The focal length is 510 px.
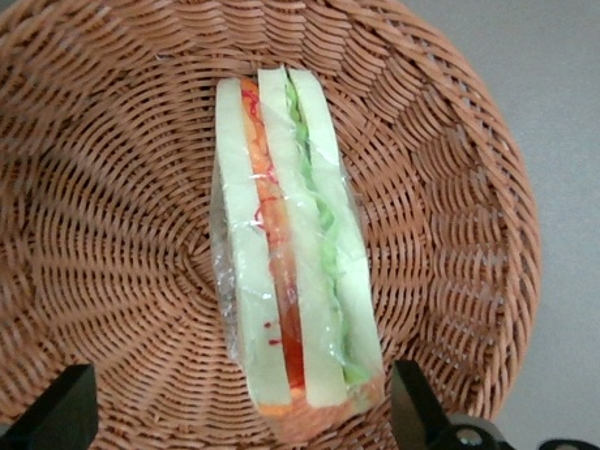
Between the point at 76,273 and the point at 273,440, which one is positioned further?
the point at 273,440

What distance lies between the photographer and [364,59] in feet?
0.732

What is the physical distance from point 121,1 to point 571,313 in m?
0.288

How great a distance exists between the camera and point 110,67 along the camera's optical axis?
0.800 feet

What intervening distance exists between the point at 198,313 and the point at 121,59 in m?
0.138

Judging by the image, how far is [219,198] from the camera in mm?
206

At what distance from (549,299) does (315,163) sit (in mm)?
178

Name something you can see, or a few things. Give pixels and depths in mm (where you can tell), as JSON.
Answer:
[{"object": "film-wrapped triangular wedge sandwich", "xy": [290, 268]}, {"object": "round reddish-brown wicker basket", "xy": [50, 214], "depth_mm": 269}]

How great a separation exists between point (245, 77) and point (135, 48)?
0.054m

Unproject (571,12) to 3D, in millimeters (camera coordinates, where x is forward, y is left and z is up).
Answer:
(256, -143, 112)

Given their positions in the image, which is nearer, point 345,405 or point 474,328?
point 345,405

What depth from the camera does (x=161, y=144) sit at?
0.855 feet

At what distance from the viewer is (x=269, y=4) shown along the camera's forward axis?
21.3 centimetres

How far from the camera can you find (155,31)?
23.2cm

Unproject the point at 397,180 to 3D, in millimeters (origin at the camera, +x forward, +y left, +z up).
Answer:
(257, -50, 23)

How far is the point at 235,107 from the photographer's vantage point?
0.216 metres

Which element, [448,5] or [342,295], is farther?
[448,5]

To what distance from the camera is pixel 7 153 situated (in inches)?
9.73
